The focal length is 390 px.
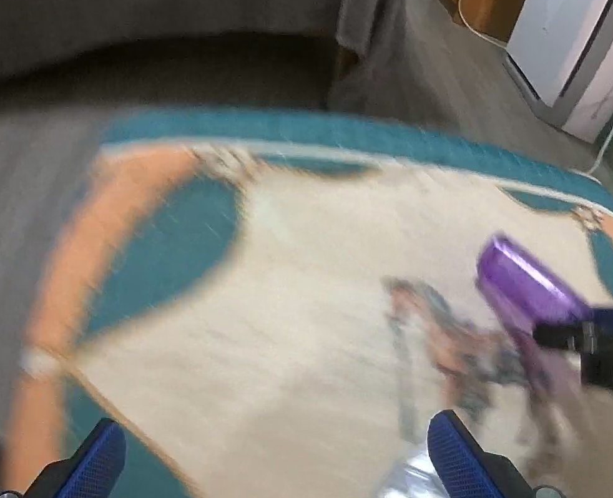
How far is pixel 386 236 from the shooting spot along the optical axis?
0.824 feet

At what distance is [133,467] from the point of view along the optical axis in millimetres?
148

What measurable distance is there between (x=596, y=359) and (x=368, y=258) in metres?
0.148

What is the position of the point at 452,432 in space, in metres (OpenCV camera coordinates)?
(0.041, 0.048, 0.091)

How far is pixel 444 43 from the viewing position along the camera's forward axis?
1.094 metres

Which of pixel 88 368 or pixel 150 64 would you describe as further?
pixel 150 64

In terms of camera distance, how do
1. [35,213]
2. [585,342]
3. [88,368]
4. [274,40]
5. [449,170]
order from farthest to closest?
[274,40], [35,213], [449,170], [88,368], [585,342]

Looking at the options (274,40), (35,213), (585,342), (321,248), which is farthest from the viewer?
(274,40)

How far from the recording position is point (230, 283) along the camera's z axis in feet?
0.709

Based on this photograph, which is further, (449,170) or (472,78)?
(472,78)

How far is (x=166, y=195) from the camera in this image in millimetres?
243

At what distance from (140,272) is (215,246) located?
0.157 feet

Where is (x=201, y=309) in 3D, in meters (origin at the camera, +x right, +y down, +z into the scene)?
(-0.057, 0.033, 0.204)

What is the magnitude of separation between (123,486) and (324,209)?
0.203 m

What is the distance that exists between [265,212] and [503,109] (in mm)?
919

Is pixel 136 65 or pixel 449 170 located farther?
pixel 136 65

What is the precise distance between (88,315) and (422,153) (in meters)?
0.265

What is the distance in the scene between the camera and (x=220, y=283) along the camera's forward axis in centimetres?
21.5

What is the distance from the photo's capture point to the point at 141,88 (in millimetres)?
716

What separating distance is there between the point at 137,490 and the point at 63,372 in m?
0.076

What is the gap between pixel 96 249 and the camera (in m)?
0.213

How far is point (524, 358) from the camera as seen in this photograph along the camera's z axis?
8.46 inches

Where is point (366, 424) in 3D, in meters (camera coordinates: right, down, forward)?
(0.032, 0.088, 0.180)
